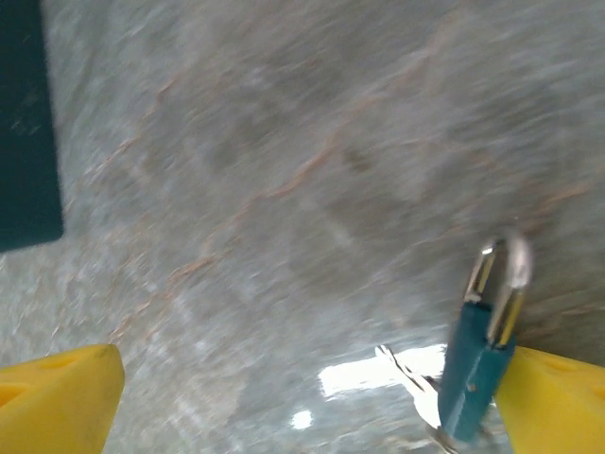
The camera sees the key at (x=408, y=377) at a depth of 4.4 inches.
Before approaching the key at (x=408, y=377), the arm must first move 1.2 inches right and 0.7 inches down.
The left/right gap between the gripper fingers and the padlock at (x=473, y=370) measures 1.5 inches right.
